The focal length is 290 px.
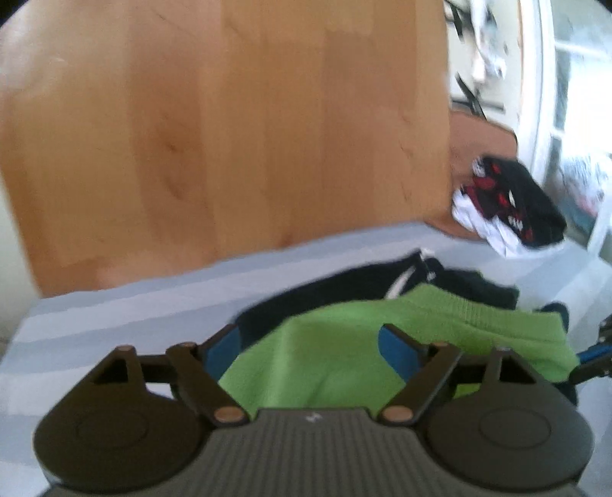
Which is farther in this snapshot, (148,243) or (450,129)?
(450,129)

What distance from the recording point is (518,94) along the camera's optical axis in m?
0.425

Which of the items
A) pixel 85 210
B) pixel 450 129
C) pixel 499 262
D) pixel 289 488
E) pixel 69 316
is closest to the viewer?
pixel 289 488

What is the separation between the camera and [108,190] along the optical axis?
11.23 inches

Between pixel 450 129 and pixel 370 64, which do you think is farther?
pixel 450 129

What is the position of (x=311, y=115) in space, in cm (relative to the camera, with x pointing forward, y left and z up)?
(33.3, 0.0, 18.8)

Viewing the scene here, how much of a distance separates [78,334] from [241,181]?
27.1 cm

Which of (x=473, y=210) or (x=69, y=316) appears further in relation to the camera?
(x=473, y=210)

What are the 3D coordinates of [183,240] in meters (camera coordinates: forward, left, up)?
(0.353, 0.171, 0.029)

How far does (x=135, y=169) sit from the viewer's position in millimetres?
289

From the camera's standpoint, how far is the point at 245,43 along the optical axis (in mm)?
258

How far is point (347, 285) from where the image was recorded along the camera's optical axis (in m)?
0.294

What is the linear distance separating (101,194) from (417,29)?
50.7cm

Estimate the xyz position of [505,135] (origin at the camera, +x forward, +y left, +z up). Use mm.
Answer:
(446, -402, 261)

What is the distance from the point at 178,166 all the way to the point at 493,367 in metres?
0.356

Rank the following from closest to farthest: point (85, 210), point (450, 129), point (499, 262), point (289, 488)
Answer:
point (289, 488) < point (85, 210) < point (499, 262) < point (450, 129)

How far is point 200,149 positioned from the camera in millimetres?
309

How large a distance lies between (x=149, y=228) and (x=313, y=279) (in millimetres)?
224

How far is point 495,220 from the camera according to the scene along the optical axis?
39.0cm

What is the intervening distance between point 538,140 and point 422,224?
480 mm

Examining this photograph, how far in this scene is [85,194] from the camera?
0.272 metres

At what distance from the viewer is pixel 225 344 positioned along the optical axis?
0.113 metres

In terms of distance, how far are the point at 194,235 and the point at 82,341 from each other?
201mm
